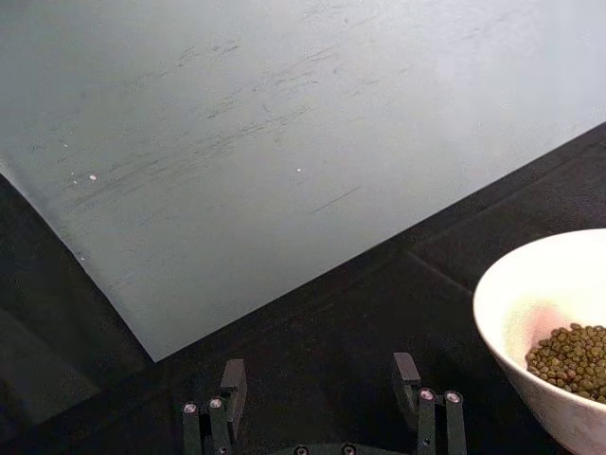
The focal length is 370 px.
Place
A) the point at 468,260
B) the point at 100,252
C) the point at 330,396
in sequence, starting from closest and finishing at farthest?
the point at 330,396 < the point at 468,260 < the point at 100,252

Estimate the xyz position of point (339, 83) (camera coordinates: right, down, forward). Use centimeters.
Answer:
(6.4, -25.4, 68.6)

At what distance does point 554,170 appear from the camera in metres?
0.458

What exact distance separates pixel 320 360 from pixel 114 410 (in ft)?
0.716

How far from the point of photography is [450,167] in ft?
2.696

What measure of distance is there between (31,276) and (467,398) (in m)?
0.587

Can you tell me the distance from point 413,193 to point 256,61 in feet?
1.380

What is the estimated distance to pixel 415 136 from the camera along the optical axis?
76.9cm

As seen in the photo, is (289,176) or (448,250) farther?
(289,176)

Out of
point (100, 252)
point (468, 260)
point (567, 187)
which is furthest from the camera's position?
point (100, 252)

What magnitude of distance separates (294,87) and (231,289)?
1.303 feet

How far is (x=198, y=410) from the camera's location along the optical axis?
14.0cm

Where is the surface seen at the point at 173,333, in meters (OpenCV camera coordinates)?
(-0.253, 0.215, 0.719)

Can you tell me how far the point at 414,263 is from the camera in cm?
39.6

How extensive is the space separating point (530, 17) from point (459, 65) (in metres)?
0.199

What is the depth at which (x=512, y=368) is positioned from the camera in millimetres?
174

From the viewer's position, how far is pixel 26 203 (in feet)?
1.809

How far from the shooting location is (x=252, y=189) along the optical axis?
0.689 metres

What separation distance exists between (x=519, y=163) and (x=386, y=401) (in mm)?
808

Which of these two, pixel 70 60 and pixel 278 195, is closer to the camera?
pixel 70 60

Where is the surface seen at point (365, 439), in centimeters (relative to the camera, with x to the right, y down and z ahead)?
(4.1, 14.8, 25.3)

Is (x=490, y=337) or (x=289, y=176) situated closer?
(x=490, y=337)

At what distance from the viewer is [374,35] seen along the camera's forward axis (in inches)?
26.85
